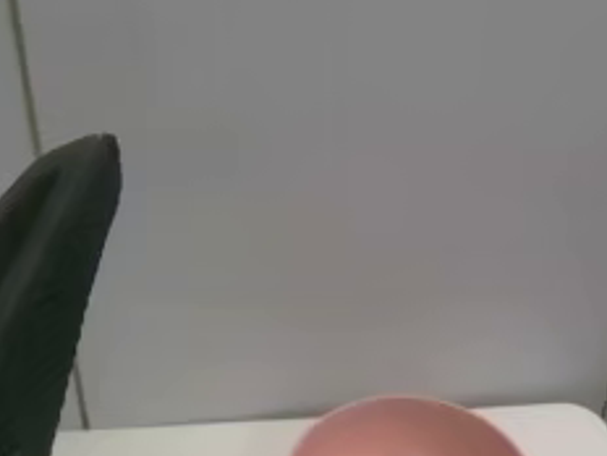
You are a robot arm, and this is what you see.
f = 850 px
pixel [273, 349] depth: 0.61 m.
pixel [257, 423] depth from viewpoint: 0.63 m.
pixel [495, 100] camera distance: 0.51 m.
